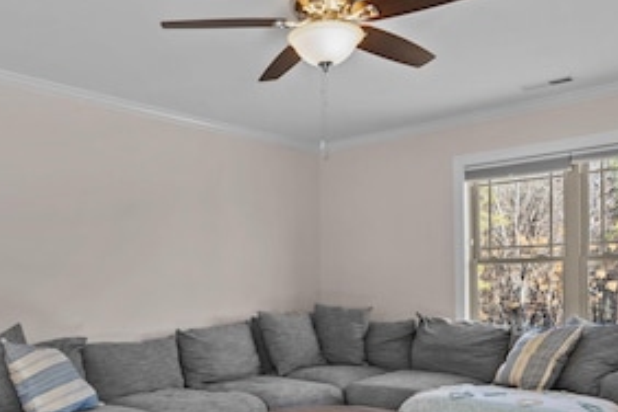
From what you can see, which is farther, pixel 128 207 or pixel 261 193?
pixel 261 193

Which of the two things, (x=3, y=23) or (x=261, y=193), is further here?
(x=261, y=193)

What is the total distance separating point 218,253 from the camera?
5508 mm

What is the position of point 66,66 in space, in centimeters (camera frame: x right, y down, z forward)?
(-150, -84, 405)

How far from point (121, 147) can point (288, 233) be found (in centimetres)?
194

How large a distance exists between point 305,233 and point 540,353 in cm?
272

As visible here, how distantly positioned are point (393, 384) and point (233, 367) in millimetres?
1182

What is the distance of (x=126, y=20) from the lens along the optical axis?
340 centimetres

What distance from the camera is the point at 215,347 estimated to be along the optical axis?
4748 millimetres

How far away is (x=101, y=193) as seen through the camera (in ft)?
15.2

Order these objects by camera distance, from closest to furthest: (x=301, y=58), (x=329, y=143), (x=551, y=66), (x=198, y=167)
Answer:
(x=301, y=58), (x=551, y=66), (x=198, y=167), (x=329, y=143)

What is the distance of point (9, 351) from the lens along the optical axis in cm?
342

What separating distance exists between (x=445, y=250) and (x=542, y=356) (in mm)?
1563

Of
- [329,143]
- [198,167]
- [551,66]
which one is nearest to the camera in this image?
[551,66]

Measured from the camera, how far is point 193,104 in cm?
499

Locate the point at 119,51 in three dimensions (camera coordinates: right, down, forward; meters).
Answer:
(-1.10, -0.87, 3.82)

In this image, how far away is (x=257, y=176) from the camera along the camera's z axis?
596cm

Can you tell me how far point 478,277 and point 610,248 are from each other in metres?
1.00

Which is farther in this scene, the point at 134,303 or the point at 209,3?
the point at 134,303

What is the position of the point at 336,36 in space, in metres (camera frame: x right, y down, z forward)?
(0.10, -0.66, 2.75)

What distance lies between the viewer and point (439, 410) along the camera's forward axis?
3647 mm

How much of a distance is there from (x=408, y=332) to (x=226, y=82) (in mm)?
2385

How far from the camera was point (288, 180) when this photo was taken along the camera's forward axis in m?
6.28
